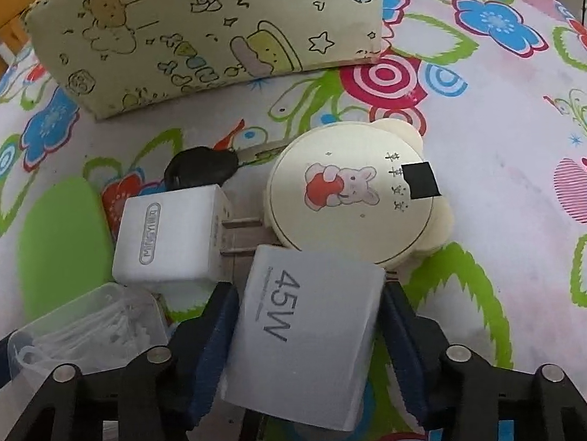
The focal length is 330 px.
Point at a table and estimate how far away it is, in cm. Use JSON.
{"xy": [553, 117], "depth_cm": 15.7}
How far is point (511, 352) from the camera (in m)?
0.11
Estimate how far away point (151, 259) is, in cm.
11.7
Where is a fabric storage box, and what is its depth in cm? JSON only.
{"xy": [214, 14], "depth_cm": 13.9}
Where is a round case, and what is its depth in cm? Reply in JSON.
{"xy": [354, 191], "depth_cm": 13.9}
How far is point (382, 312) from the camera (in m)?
0.11
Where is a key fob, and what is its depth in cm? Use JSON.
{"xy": [199, 166], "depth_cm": 16.0}
